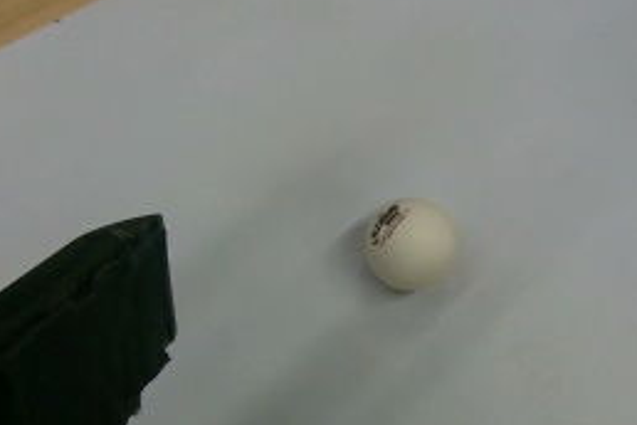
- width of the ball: 39mm
